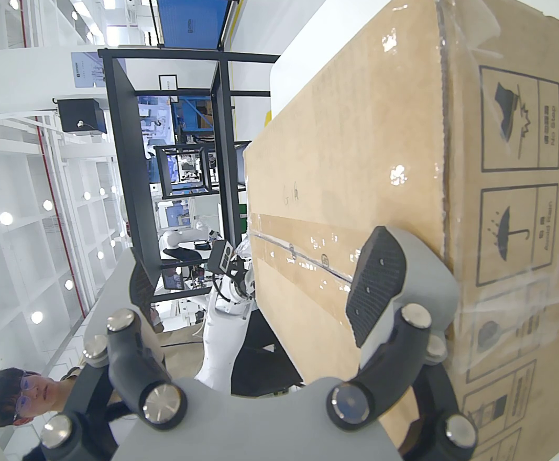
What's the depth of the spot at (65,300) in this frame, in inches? 165.4 inches
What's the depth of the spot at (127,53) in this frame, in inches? 27.0 inches
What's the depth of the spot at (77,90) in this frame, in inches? 106.3 inches
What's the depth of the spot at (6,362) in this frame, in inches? 116.0 inches
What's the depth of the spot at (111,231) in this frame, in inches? 206.6 inches
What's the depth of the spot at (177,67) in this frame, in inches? 131.3 inches
